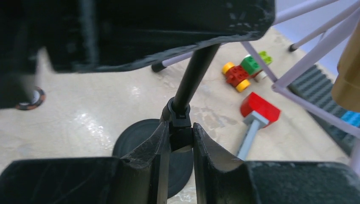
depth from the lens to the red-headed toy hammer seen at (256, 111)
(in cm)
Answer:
32.4 cm.
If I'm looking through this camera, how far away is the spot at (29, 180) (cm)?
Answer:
3.1 cm.
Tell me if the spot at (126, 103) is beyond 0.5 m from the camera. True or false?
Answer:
False.
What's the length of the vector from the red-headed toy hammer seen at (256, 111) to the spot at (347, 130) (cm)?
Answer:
12.3 cm.
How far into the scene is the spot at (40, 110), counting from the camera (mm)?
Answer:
259 mm.
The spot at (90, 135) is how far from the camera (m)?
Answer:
0.260 m.
